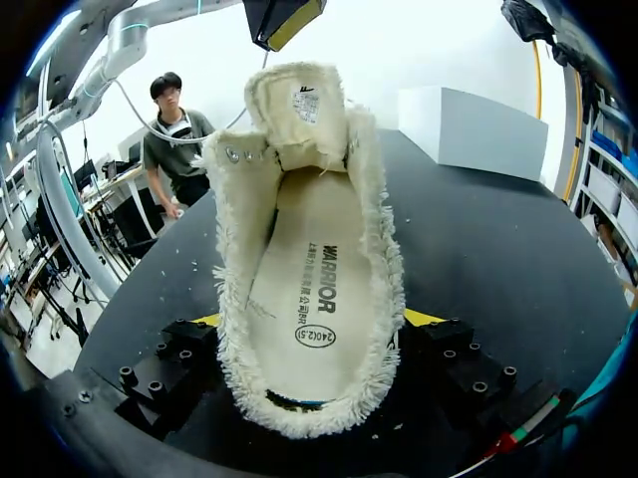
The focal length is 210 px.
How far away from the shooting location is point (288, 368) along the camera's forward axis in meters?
0.07

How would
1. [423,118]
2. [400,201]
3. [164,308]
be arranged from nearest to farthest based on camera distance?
[164,308], [400,201], [423,118]

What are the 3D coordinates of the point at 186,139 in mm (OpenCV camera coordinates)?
(-765, -559, 944)

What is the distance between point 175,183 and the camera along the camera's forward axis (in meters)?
1.09

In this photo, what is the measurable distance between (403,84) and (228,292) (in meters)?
0.98

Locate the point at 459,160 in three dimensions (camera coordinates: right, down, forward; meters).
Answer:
(0.249, -0.136, 0.300)

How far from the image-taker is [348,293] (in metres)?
0.10

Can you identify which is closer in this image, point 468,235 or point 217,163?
point 217,163

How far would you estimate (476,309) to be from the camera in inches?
4.10

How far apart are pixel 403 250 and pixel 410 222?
42mm

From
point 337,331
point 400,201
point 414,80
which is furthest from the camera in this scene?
point 414,80

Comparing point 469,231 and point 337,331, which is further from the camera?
point 469,231

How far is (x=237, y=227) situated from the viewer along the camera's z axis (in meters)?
0.09

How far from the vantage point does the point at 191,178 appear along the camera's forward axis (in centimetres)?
111.3

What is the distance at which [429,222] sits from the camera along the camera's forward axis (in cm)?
18.3

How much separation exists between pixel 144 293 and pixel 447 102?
47.0cm

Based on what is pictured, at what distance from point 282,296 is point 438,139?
1.172 feet

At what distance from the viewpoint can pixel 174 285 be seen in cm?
14.6

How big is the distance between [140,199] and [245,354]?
1.77 m

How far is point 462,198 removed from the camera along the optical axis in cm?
21.5

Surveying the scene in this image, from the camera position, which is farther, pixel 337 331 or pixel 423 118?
pixel 423 118

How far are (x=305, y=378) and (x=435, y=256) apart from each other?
130 millimetres

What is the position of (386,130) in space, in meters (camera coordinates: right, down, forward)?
(0.208, -0.333, 0.582)
